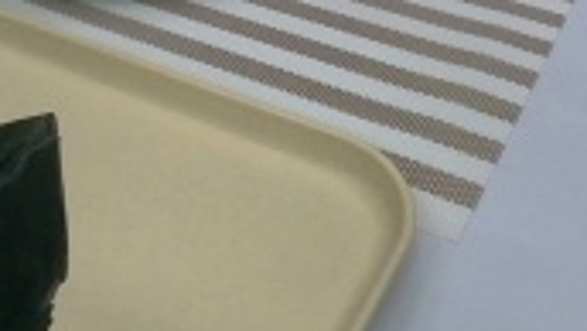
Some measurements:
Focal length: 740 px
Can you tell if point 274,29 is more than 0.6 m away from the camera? No
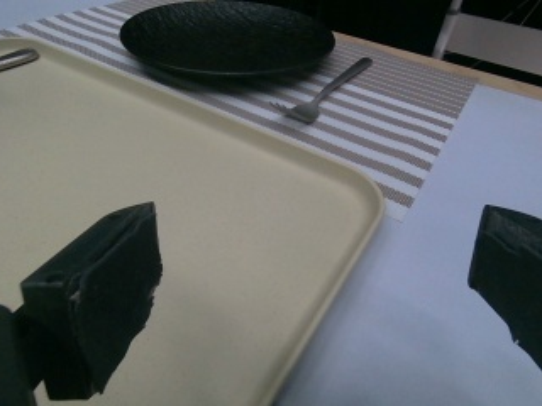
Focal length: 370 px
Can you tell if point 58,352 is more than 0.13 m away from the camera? No
